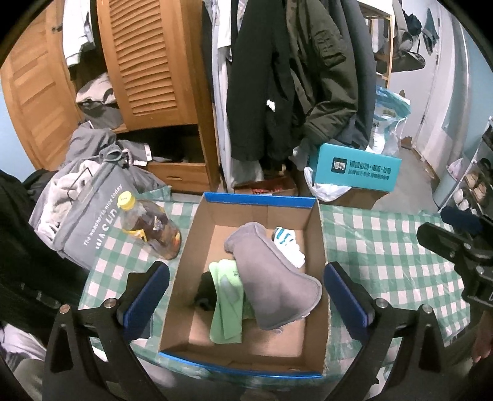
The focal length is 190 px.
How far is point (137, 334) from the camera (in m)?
0.062
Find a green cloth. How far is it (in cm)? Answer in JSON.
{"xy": [228, 312], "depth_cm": 30.1}
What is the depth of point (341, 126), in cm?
48.9
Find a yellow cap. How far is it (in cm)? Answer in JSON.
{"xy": [125, 202], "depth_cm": 26.5}
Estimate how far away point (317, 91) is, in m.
0.520
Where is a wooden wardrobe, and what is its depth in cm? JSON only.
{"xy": [151, 85], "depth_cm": 54.7}
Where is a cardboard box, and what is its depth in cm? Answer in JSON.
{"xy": [285, 183], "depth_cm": 87.0}
